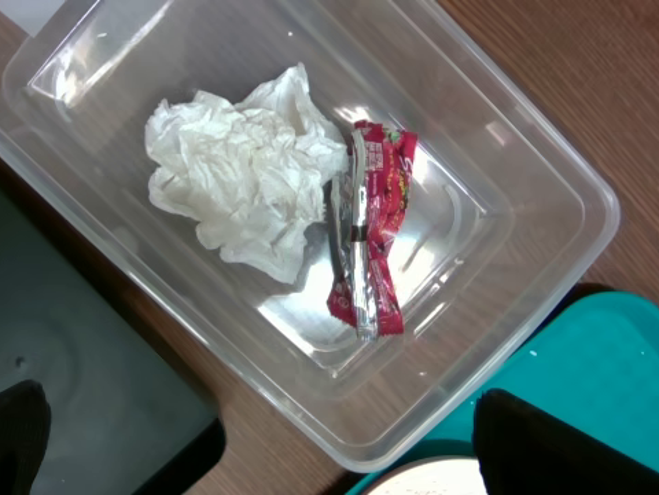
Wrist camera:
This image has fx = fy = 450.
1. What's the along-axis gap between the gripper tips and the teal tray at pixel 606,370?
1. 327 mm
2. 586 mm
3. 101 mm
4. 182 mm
4.
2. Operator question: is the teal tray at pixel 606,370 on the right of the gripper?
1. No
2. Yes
2.
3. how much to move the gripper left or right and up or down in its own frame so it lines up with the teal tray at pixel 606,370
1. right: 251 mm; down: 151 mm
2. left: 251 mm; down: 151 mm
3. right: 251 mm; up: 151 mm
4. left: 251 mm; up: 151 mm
1.
